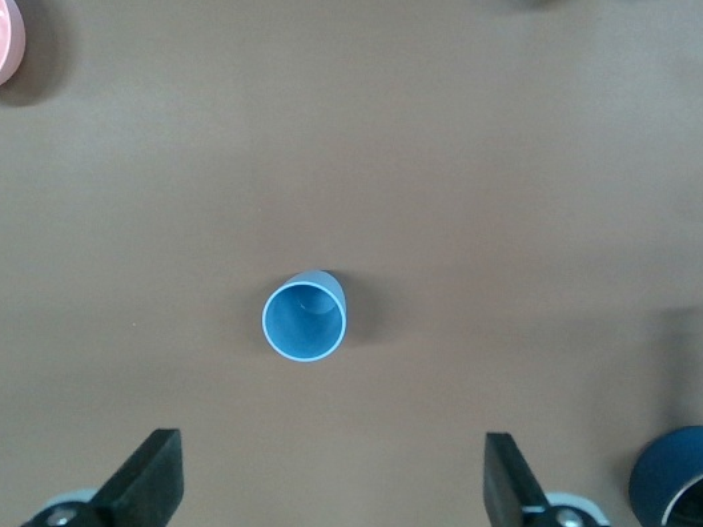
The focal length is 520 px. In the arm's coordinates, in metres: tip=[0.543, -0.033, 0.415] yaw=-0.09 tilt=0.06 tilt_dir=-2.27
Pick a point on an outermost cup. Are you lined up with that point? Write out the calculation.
Outermost cup: at (305, 318)
Going straight down, the gripper lands at: (371, 249)
Offset right in the picture ≈ -0.074 m
Offset up in the picture ≈ -0.075 m
Picture right, in the arm's axes = (cos(yaw), sin(yaw)) = (cos(-0.09), sin(-0.09)) = (0.996, -0.090)
Picture up, in the arm's axes = (-sin(yaw), cos(yaw)) = (0.090, 0.996)
Move = offset right * picture right + offset up * picture up = -0.074 * (0.996, -0.090) + (-0.075) * (0.090, 0.996) = (-0.080, -0.068) m
New position = tip + move = (0.543, -0.033) + (-0.080, -0.068) = (0.463, -0.101) m
Length of the move = sqrt((-0.080)^2 + (-0.068)^2) = 0.105 m
Lined up (within 0.02 m)? 0.105 >= 0.02, so no
